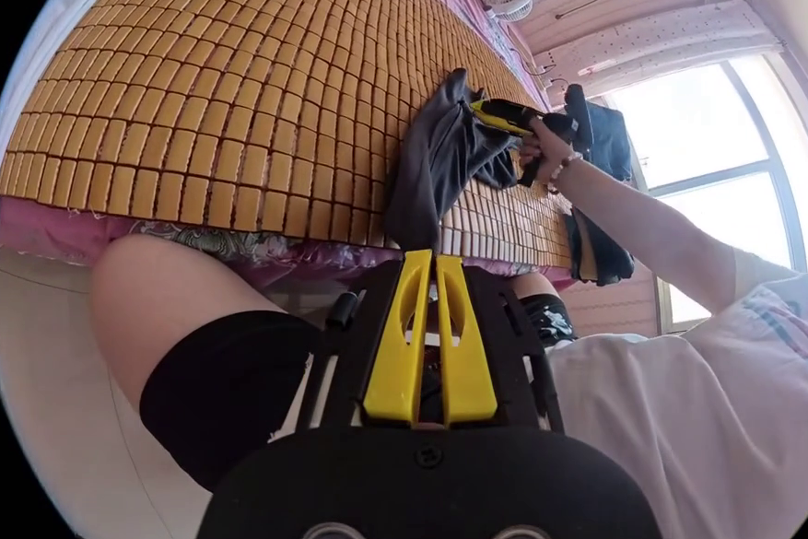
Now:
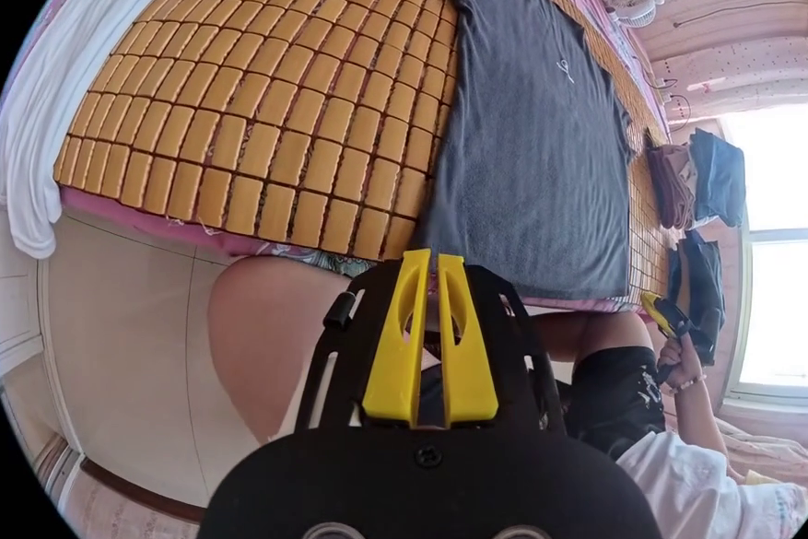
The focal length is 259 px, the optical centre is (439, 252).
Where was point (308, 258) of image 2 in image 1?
[176, 236]
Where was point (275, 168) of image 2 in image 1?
[148, 158]
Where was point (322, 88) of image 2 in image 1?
[187, 93]
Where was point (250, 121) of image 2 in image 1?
[132, 124]
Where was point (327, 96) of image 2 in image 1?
[191, 98]
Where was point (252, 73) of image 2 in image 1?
[137, 86]
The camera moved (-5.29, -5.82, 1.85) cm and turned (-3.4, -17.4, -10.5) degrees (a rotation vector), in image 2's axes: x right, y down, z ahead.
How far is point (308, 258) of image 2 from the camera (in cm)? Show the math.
Match in image 1: (176, 236)
Lens distortion: too large to triangulate
Estimated depth ≈ 16.8 cm
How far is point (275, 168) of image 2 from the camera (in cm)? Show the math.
Match in image 1: (148, 158)
Lens distortion: too large to triangulate
Estimated depth ≈ 14.0 cm
